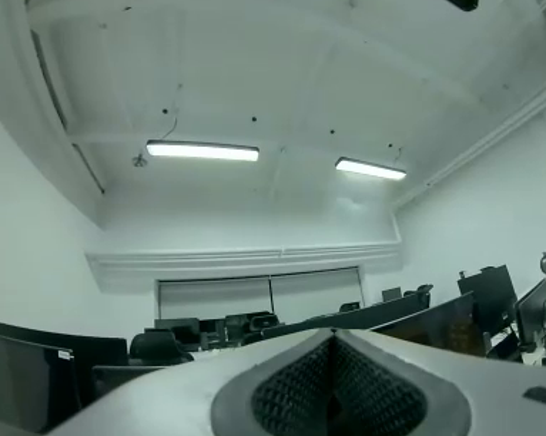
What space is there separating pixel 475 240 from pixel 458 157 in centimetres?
139.4

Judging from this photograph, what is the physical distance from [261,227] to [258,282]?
1.009 meters

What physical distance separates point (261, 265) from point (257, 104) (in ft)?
7.612

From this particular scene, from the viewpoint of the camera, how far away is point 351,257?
379.8 cm

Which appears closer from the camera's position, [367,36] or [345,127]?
[367,36]

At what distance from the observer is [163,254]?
2.977m

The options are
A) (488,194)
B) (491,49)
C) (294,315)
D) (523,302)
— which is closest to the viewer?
(523,302)

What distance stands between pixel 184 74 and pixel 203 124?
27.86 inches

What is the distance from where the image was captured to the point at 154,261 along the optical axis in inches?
121.34

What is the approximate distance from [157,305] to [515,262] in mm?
5511

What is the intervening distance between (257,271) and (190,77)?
2.856 metres

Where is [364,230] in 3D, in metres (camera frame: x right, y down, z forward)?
(1.777, 0.237, 3.956)

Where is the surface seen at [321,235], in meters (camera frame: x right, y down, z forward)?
(0.858, 0.322, 3.790)

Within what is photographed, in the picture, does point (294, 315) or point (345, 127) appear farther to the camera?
point (294, 315)

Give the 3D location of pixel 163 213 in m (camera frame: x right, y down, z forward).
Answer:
(-1.788, -0.086, 3.513)

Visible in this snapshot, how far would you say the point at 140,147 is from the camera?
2945mm

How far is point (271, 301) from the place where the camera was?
12.212 feet

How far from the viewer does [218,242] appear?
11.454 ft

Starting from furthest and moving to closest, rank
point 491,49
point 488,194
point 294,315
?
point 294,315 → point 488,194 → point 491,49

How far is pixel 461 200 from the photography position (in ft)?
8.827

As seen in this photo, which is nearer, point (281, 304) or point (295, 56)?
point (295, 56)

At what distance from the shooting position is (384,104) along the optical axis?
2.467m

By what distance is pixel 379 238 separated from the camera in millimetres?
3927
